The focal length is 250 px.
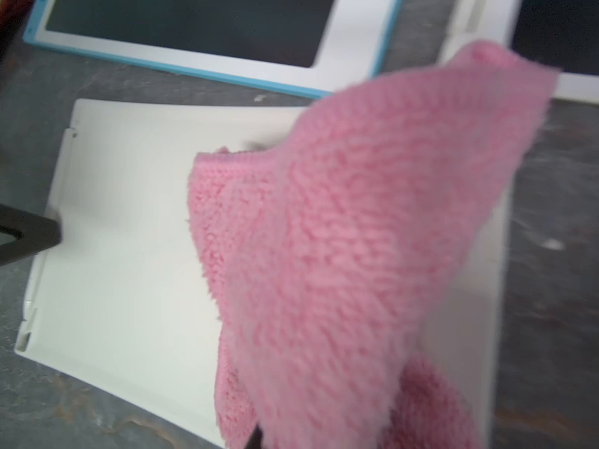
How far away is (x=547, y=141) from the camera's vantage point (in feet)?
0.292

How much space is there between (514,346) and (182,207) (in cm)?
16.0

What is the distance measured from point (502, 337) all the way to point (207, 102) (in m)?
0.173

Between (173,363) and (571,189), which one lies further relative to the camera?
(173,363)

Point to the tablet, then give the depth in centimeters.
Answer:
(124, 253), 15.4 centimeters

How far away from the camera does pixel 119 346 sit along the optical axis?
0.148m

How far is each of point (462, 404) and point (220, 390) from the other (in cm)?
9.3

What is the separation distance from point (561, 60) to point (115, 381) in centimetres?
25.1

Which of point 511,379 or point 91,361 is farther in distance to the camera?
point 91,361

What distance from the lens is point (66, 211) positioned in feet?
0.581

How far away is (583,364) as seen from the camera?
0.080 metres

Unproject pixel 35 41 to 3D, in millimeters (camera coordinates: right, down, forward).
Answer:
(-215, -139, 214)

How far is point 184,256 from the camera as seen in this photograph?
0.455 feet

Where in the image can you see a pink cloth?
[346,240]

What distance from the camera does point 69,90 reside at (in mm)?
193

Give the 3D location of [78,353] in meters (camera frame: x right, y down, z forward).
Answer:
(-0.131, 0.071, 0.158)

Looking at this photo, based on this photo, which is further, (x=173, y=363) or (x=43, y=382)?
(x=43, y=382)

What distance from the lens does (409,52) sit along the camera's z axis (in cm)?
11.0

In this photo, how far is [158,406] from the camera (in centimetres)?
13.5
